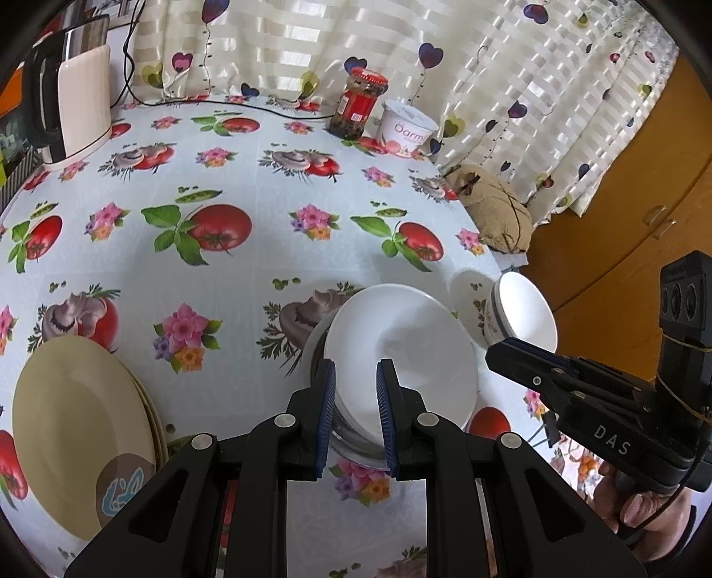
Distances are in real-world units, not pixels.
- how far between point [200, 302] and point [146, 355]
- Around 6.5 cm.
- What's the distance from my viewpoint to point [213, 178]?
- Roughly 27.7 cm.
- Can you measure point [213, 178] to point [224, 338]?
- Somewhere around 20.6 cm.
